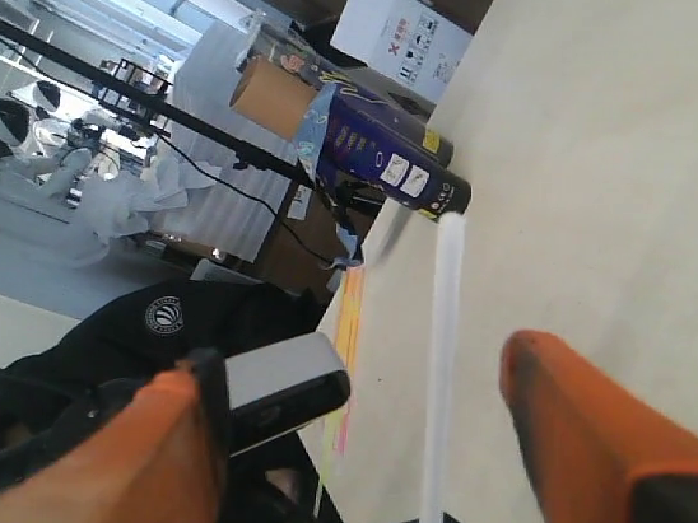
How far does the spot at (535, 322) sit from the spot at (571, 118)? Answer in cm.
21.4 centimetres
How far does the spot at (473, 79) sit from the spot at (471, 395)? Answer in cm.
44.1 centimetres
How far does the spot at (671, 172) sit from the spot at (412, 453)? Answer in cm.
33.7 centimetres
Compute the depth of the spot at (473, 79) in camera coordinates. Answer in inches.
32.0 inches
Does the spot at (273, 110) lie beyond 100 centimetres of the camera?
No
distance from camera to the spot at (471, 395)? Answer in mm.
564 millimetres
